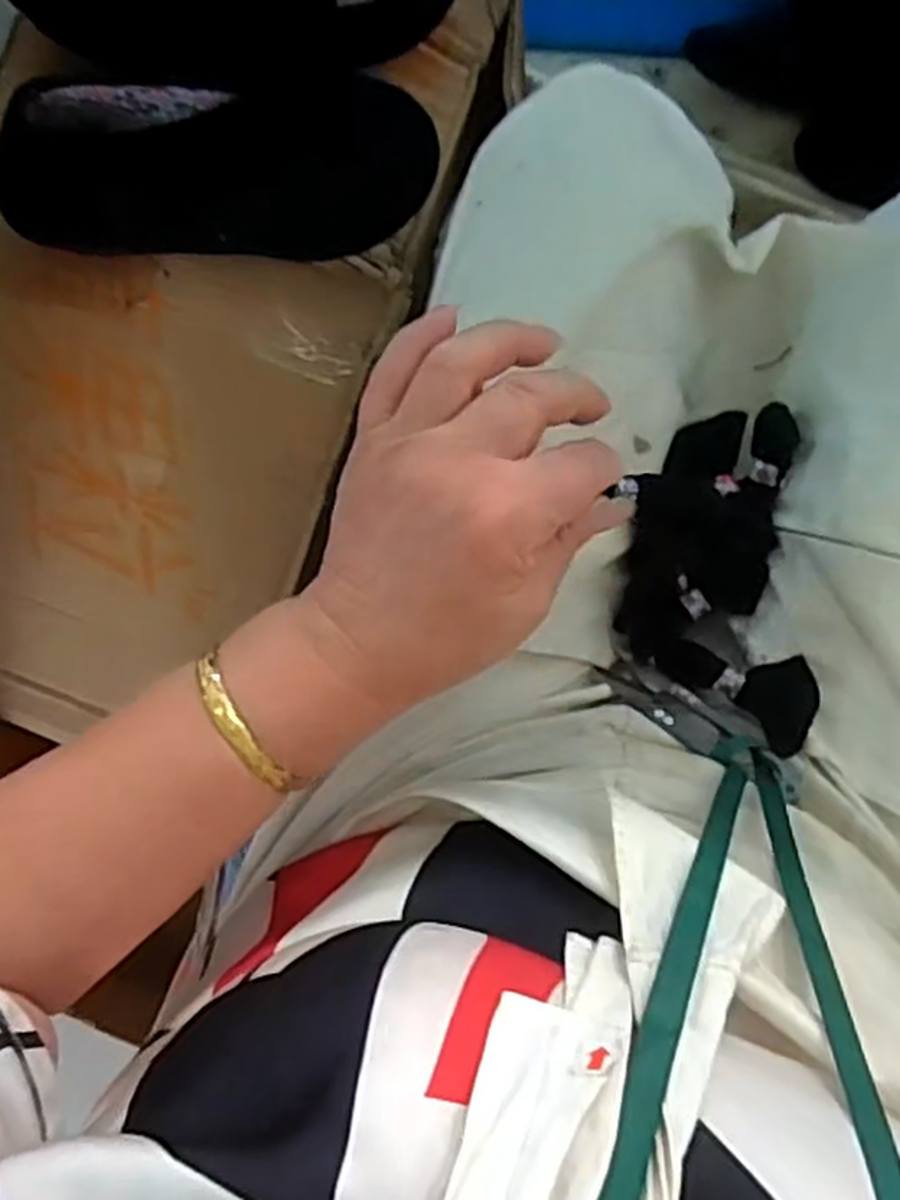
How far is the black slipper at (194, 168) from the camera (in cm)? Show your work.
Edge pixels: (0, 173), (437, 166)
Real span across the line of sight ≈ 26.4 cm
Apparent span = √((437 − 0)² + (173 − 166)²) = 437 px
Focal length ≈ 930 px
Depth = focal length × real span / apparent span = 930 × 26.4 / 437 = 56.2 cm
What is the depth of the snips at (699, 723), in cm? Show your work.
Edge pixels: (598, 669), (802, 773)
Real span across the line of sight ≈ 10.1 cm
Apparent span = √((802 − 598)² + (773 − 669)²) = 229 px
Depth = focal length × real span / apparent span = 930 × 10.1 / 229 = 41.0 cm
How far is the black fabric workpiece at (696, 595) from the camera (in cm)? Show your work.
Edge pixels: (762, 407), (789, 758)
Real span across the line of sight ≈ 16.4 cm
Apparent span = √((789 − 762)² + (758 − 407)²) = 352 px
Depth = focal length × real span / apparent span = 930 × 16.4 / 352 = 43.3 cm
